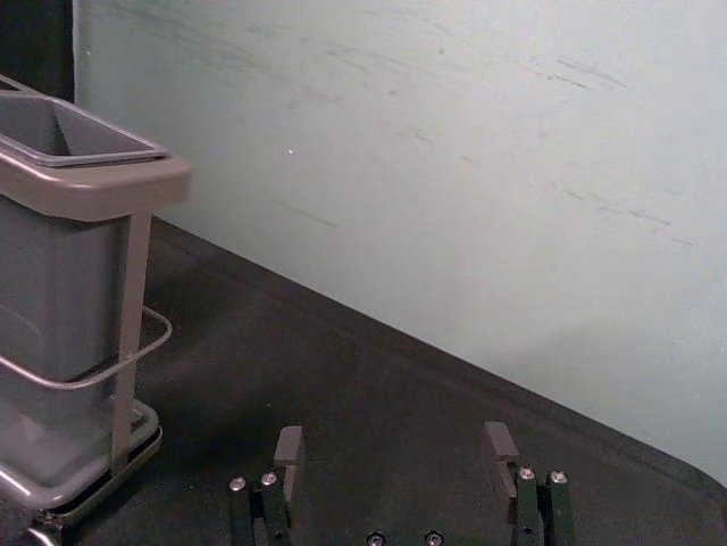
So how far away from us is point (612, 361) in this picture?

67.9 centimeters

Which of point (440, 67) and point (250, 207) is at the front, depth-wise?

point (440, 67)

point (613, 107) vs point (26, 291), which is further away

point (613, 107)

